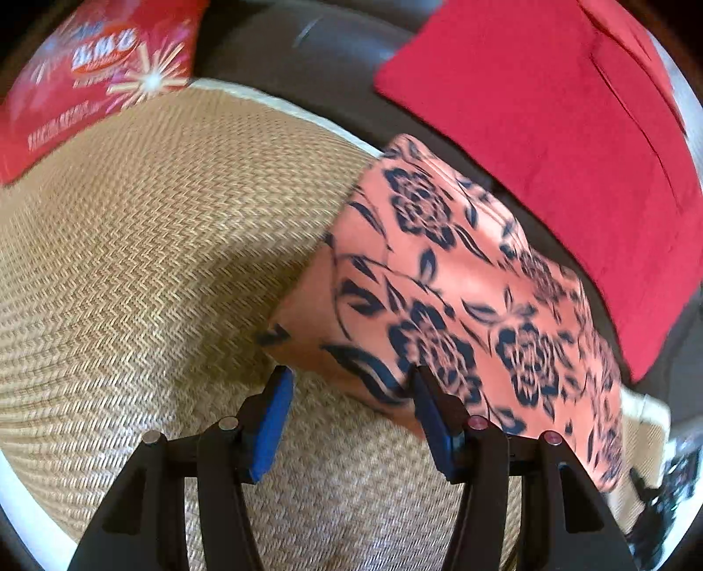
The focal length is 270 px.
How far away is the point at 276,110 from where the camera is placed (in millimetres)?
241

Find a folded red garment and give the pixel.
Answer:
(549,110)

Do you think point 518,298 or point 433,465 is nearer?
point 433,465

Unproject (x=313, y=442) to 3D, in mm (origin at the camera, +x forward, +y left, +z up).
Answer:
(123, 18, -70)

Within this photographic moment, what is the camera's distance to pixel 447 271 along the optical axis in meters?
0.180

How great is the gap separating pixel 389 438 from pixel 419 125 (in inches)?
15.11

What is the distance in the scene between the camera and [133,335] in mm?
107

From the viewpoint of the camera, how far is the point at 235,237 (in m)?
0.154

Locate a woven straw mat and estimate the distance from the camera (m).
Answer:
(154, 264), 0.126 m

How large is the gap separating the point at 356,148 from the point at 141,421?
29.0cm

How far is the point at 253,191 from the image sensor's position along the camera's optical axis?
0.174 metres

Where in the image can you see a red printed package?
[88, 66]

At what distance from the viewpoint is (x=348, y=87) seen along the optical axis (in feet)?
0.980

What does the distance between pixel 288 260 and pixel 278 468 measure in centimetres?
11.8

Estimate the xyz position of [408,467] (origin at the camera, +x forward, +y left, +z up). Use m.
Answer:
(0.133, -0.034, -0.095)

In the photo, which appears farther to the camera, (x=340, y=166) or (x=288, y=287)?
(x=340, y=166)

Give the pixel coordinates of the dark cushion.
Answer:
(317, 57)

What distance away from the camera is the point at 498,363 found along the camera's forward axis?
164mm

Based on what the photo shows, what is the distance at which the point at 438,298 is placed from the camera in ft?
0.547

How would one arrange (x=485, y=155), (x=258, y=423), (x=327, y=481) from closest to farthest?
(x=258, y=423) < (x=327, y=481) < (x=485, y=155)

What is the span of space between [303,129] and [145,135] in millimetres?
163
